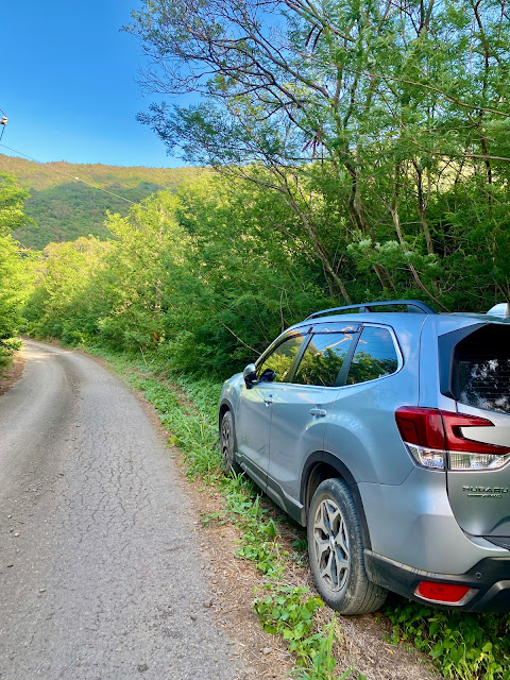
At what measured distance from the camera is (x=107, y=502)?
4617mm

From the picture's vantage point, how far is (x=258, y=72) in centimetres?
699

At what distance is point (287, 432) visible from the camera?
3.33 metres

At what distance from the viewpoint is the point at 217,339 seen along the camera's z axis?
38.7ft

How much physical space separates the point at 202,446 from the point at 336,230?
462 cm

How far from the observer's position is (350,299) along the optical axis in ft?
25.5

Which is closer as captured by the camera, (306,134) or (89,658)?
(89,658)

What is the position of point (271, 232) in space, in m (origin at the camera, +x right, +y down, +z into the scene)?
(0.34, -2.24, 8.96)

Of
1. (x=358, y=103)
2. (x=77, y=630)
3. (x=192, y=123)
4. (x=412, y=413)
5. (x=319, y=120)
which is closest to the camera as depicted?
(x=412, y=413)

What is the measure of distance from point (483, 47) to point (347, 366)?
3.52m

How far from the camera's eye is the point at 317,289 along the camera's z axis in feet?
27.0

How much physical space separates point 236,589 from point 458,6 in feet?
18.0

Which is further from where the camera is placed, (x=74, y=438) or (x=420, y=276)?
(x=74, y=438)

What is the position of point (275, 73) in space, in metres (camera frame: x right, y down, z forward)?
(0.33, -4.24, 6.89)

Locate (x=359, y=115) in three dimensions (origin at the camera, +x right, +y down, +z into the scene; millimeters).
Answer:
(1033, -2217, 4262)

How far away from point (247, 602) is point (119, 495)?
2469 millimetres

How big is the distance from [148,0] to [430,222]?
545 cm

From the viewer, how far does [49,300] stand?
158ft

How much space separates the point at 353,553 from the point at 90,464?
4.55m

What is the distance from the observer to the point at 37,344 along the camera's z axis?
43.3 meters

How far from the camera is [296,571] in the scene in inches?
123

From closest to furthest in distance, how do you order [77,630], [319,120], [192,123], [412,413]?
[412,413] → [77,630] → [319,120] → [192,123]

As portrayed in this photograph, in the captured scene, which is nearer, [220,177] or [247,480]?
[247,480]
